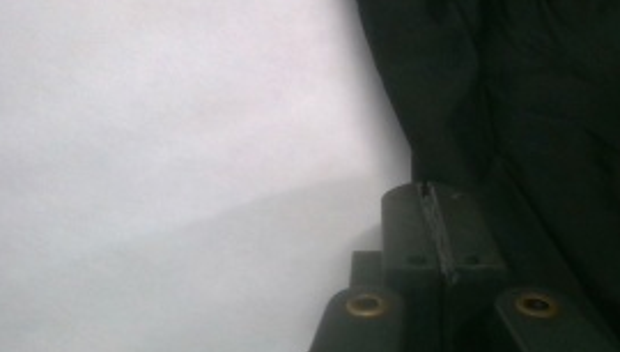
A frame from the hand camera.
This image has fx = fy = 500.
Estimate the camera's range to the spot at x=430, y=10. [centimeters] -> Around 12.6 centimeters.
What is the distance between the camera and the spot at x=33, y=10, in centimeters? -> About 11.4 centimeters.
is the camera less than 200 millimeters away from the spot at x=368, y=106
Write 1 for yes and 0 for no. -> 1
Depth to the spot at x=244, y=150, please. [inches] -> I'd estimate 4.3 inches.
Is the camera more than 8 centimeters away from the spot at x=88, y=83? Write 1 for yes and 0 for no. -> 1
